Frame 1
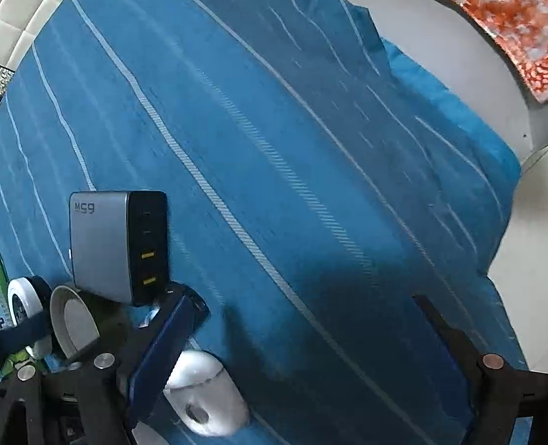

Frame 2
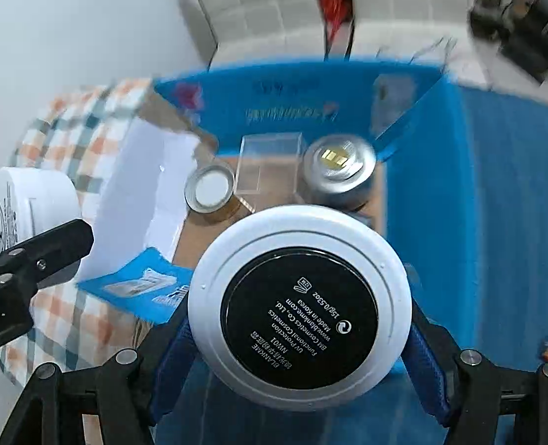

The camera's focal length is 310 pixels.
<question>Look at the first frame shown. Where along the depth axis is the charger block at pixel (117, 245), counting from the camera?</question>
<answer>Approximately 5.5 inches</answer>
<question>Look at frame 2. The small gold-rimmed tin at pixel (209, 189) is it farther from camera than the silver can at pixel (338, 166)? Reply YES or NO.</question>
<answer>YES</answer>
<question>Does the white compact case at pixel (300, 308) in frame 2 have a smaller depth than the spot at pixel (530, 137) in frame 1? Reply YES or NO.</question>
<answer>YES</answer>
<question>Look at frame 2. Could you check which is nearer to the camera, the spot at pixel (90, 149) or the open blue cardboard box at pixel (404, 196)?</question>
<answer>The open blue cardboard box at pixel (404, 196)</answer>
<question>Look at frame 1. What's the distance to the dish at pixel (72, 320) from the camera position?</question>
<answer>Approximately 6.8 inches</answer>
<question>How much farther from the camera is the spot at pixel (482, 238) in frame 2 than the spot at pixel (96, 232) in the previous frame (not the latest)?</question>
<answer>5.0 inches</answer>
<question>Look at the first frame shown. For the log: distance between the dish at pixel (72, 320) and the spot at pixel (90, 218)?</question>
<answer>Approximately 3.4 inches</answer>
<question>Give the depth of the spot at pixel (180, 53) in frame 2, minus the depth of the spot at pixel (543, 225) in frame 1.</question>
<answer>15.2 inches</answer>
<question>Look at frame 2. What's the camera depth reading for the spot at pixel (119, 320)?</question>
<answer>Approximately 14.4 inches</answer>
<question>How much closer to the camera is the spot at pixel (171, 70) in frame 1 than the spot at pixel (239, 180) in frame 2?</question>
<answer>5.9 inches</answer>
